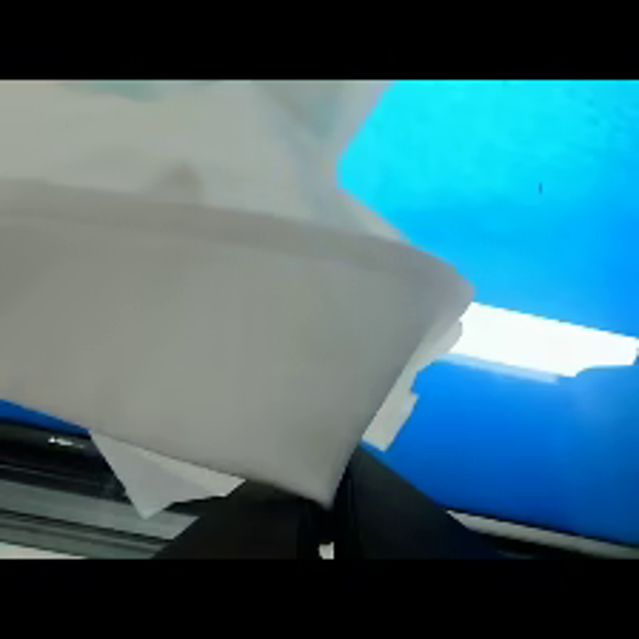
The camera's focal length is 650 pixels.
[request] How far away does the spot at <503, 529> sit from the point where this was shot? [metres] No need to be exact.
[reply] ~0.47 m.
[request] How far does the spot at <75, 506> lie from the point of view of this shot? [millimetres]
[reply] ~461 mm.
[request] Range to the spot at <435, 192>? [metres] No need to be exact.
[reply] ~0.37 m.
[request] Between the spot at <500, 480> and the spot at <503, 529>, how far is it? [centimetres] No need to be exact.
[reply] ~4 cm.
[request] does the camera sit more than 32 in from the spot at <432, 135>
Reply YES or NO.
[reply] NO.
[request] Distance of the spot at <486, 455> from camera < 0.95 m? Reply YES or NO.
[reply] YES.
